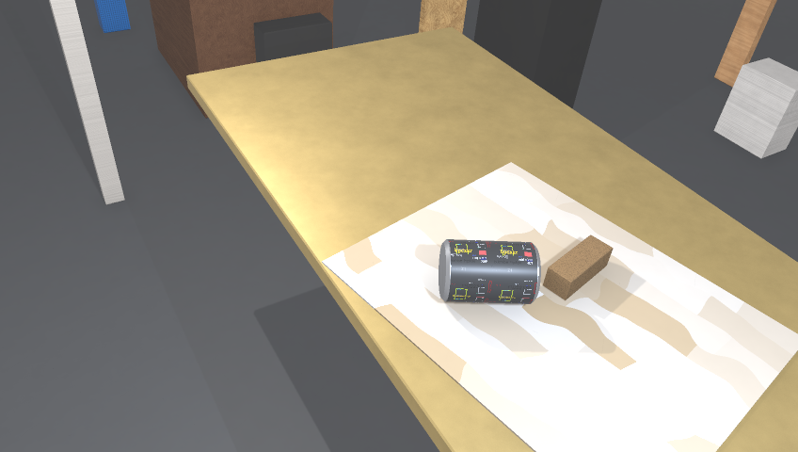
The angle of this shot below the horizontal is 40 deg.
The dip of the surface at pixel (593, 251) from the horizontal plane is 0 deg.
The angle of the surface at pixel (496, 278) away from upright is 32 deg.
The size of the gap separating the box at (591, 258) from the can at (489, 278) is 2.3 centimetres.
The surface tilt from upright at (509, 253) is 80 deg.
